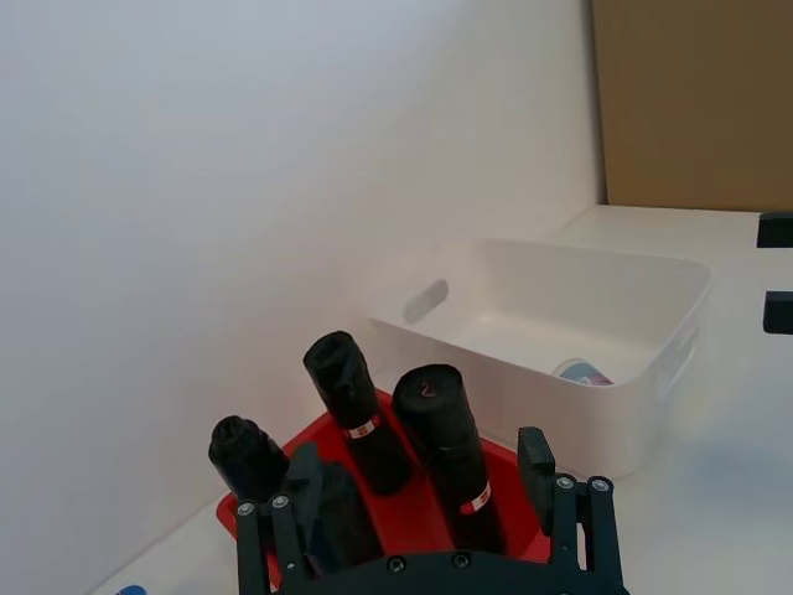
Tell me how wide the black cylinder at (335, 362) is. -> 3.6 cm
